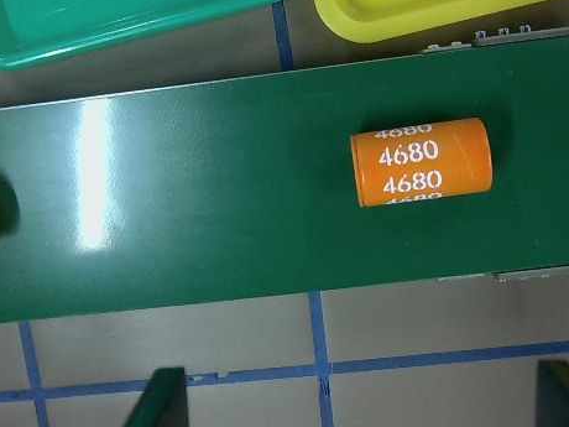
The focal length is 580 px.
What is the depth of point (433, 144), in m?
0.35
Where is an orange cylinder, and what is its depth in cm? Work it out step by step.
Pixel: (424, 162)
Edge pixels: (354, 171), (490, 153)
Span in pixels = √((490 − 354)² + (171 − 153)²) = 137 px
Actual span ≈ 8.3 cm
Distance from the camera = focal length × actual span / span in pixels = 580 × 8.3 / 137 = 35.1 cm
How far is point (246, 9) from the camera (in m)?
0.42
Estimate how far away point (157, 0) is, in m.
0.44
